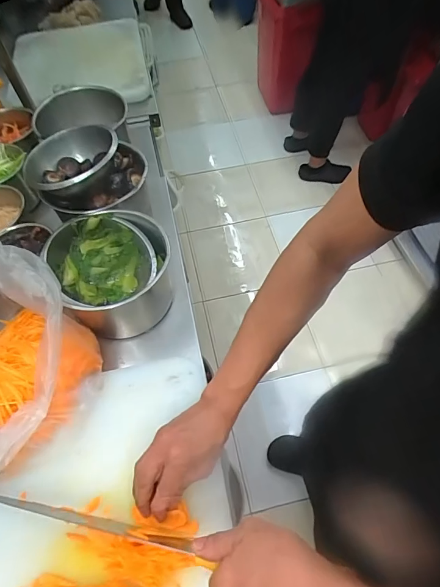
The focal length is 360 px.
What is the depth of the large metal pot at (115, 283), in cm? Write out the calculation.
Endpoints: (41, 257), (170, 257)
True size ≈ 19.1 cm
Size in pixels = 170 - 41 = 129 px
Distance = focal length × true size / size in pixels = 360 × 19.1 / 129 = 53.3 cm
